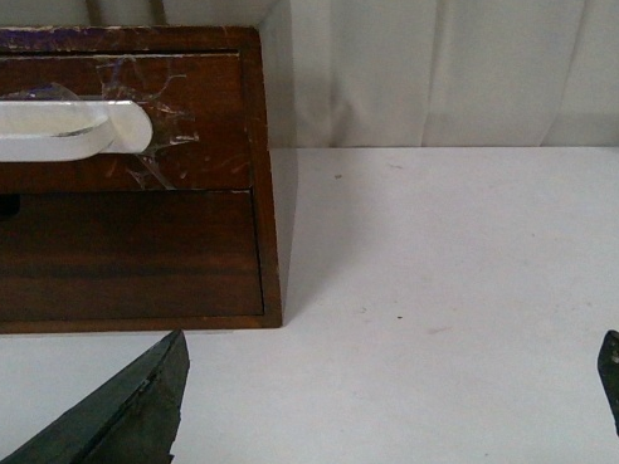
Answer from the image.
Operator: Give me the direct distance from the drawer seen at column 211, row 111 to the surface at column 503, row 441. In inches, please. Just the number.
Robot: 10.2
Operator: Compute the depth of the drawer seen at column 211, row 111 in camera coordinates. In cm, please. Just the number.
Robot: 28.5
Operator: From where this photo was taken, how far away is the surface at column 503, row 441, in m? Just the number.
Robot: 0.291
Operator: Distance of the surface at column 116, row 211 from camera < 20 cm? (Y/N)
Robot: N
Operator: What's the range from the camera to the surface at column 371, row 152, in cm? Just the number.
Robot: 66.8
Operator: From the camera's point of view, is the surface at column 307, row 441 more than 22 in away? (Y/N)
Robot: N
